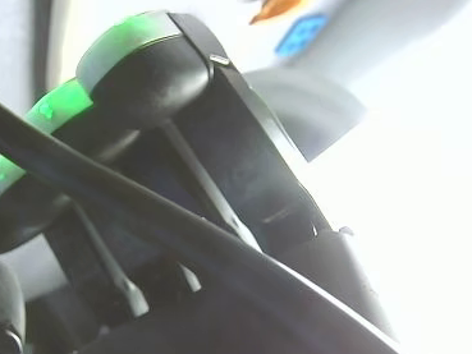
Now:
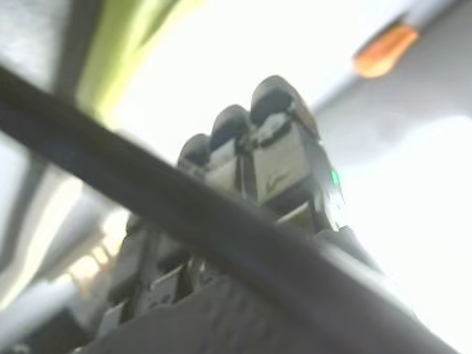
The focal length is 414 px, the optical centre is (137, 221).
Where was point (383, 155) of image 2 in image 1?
[464, 6]
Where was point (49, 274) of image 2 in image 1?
hidden
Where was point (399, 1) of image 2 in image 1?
out of view
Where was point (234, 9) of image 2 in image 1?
out of view
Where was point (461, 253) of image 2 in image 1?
out of view
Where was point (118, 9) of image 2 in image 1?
out of view
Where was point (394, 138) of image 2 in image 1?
out of view
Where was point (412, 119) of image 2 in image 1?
out of view
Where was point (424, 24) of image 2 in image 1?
out of view
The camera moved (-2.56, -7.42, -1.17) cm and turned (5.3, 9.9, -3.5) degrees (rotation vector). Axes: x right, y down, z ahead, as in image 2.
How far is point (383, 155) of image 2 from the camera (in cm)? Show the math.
Match in image 1: (464, 6)
Lens distortion: too large to triangulate
Estimated depth ≈ 45.8 cm
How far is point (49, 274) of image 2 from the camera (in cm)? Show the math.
Match in image 1: hidden, so can't triangulate
Estimated depth ≈ 47.7 cm
